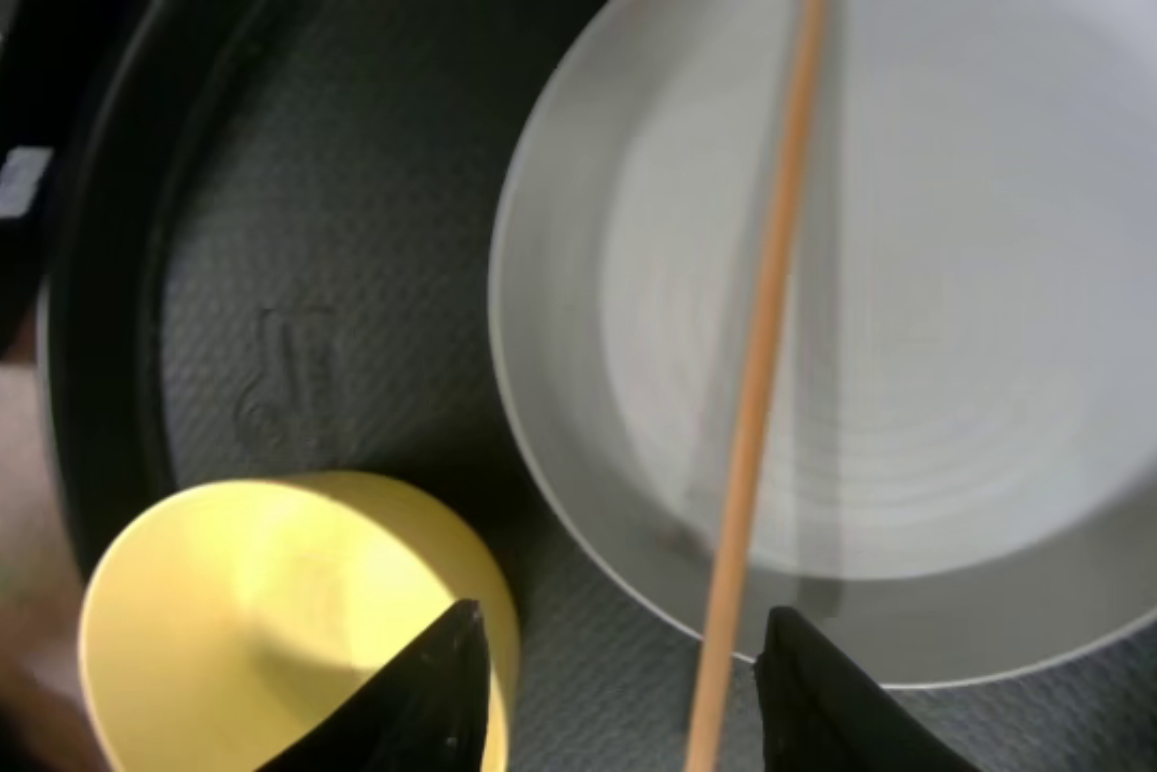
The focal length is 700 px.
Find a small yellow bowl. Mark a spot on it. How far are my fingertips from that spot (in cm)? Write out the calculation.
Where the fingertips would meet: at (618, 640), depth ≈ 9.5 cm
Small yellow bowl: at (271, 582), depth ≈ 22.3 cm
Ahead = object depth − fingertip depth = 22.3 − 9.5 = 12.8 cm
Right of the fingertips ≈ -11.2 cm
Down from the fingertips ≈ 2.9 cm
Distance = √(ahead² + right² + down²) = √(12.8² + (-11.2)² + 2.9²) = 17.3 cm
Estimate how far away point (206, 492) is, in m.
0.170
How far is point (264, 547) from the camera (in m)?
0.219
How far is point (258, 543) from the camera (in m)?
0.218
